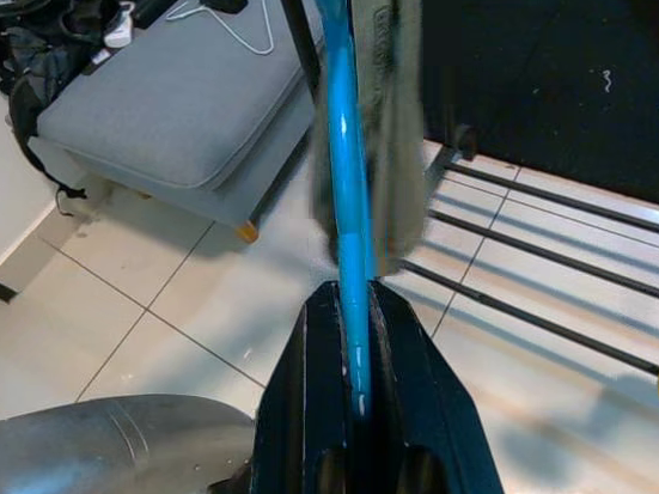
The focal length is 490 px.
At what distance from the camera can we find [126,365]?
0.964 metres

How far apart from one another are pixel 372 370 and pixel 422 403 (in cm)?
1.2

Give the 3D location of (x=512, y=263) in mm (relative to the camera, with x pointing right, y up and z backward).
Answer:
(335, -31, -900)

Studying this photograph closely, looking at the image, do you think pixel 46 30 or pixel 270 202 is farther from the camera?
pixel 270 202

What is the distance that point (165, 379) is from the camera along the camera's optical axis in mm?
923

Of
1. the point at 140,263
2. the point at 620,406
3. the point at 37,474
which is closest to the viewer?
the point at 37,474

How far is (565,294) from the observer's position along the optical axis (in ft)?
2.785

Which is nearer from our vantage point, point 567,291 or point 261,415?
point 261,415

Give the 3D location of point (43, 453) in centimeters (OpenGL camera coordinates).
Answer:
(-17.5, -12.7, -28.8)

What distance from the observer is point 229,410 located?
1.567 ft

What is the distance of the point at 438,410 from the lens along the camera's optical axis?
69 millimetres

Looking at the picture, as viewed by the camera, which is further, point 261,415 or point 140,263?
point 140,263

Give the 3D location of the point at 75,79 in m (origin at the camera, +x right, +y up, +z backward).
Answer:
(-0.494, 0.326, -0.899)

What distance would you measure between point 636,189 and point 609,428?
43.4cm

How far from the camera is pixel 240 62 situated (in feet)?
2.727

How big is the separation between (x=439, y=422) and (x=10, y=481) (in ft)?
0.979

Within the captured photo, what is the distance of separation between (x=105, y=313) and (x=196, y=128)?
1.667 feet

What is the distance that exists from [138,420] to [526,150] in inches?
35.68

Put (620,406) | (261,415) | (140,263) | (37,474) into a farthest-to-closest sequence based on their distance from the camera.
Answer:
(140,263) > (620,406) > (37,474) > (261,415)

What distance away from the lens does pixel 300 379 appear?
0.072 metres

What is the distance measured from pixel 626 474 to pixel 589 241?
1.246 feet

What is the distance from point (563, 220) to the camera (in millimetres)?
916

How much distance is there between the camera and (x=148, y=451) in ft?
1.126
